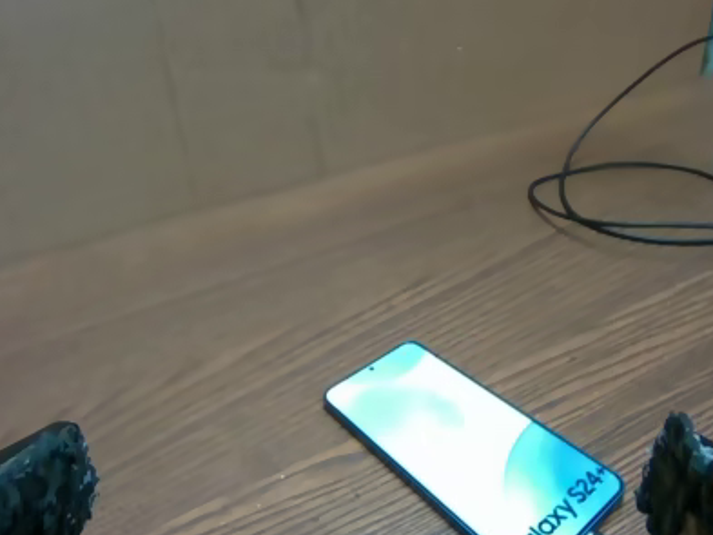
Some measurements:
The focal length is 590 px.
**What two moves in the plane perpendicular to the gripper's axis would put the TCP in line with the phone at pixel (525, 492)? Give it in m. Use a full sentence.**
Lining up the fingers on the phone means moving them 0.070 meters right and 0.155 meters down.

**0.3 meters forward along the gripper axis — would that still leave it short of the phone?**
no

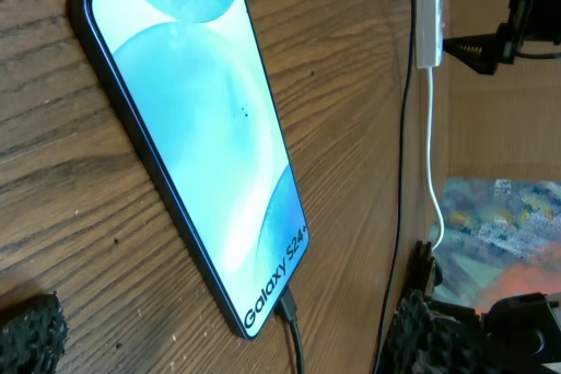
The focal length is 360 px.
**What two moves in the plane perpendicular to the gripper's axis would put the TCP in line with the phone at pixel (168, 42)? Give it in m. Use a full sentence.**
Lining up the fingers on the phone means moving them 0.020 meters left and 0.065 meters up.

**0.08 meters forward along the gripper axis — would that still leave it short of the phone?**
no

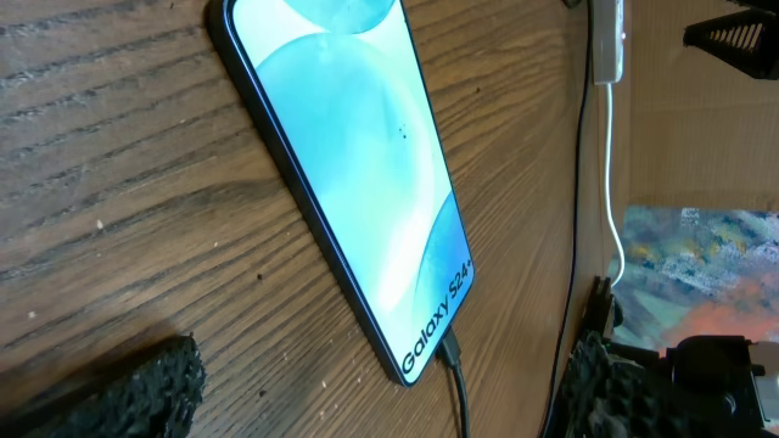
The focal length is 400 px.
**What two moves in the plane perpendicular to the gripper's axis would put the TCP in line with the phone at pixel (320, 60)? Give it in m. Use a full sentence.**
Lining up the fingers on the phone means moving them 0.019 meters left and 0.064 meters up.

**0.03 meters forward along the gripper axis — would that still leave it short of the phone?**
yes

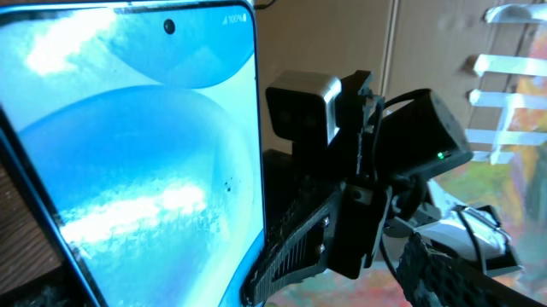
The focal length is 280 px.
**What two moves in the plane perpendicular to the gripper's axis would put the TCP in line with the phone? Give it in m. Use a full sentence.**
Lining up the fingers on the phone means moving them 0.032 meters left and 0.053 meters up.

